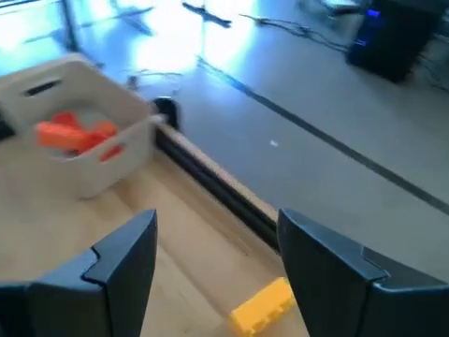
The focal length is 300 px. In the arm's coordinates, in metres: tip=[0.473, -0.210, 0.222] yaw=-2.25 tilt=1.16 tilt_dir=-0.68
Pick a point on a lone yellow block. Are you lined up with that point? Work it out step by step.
Lone yellow block: pixel (263, 304)
Where the gripper would land if it went straight down: below the image
Offset right in the image ≈ 0.057 m
Offset up in the image ≈ 0.047 m
Image right, in the arm's axes = (cos(yaw), sin(yaw)) = (cos(-2.25), sin(-2.25)) = (-0.628, -0.778)
Image up, in the arm's axes = (-sin(yaw), cos(yaw)) = (0.778, -0.628)
Move = offset right · image right + offset up · image up = 0.057 · (-0.628, -0.778) + 0.047 · (0.778, -0.628) = (0.001, -0.074) m
New position = tip + move = (0.473, -0.210) + (0.001, -0.074) = (0.474, -0.284) m
Length of the move = √(0.001² + (-0.074)²) = 0.074 m
Lined up (within 0.02 m)? 0.074 ≥ 0.02, so no
